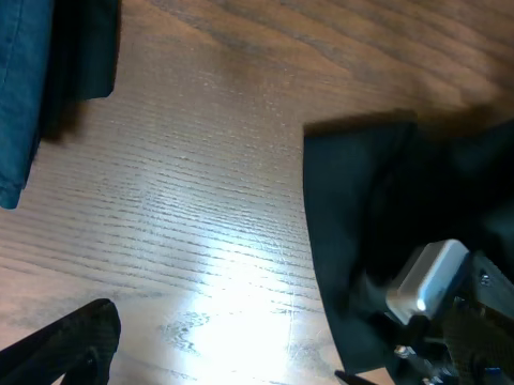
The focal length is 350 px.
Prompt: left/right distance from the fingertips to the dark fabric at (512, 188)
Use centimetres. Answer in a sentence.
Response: Laterally, the dark fabric at (512, 188) lies away from the gripper tips by 15.8 centimetres to the right.

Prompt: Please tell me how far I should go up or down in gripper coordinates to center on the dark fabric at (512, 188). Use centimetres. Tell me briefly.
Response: It's 2.9 centimetres down in the gripper's frame.

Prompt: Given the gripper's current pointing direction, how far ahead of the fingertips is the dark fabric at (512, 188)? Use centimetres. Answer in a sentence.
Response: The approach-axis offset between the TCP and the dark fabric at (512, 188) is 14.3 centimetres.

